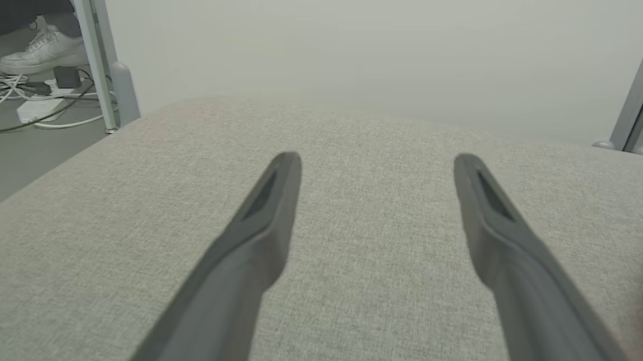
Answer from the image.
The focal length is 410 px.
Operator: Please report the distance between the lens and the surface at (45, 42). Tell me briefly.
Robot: Looks like 1.503 m.
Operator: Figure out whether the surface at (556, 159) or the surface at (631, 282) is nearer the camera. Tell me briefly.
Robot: the surface at (631, 282)
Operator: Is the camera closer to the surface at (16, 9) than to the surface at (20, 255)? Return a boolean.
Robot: false
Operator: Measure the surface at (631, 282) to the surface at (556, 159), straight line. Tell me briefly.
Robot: About 0.162 m.
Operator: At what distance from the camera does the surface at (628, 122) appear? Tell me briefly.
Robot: Looks like 0.618 m.
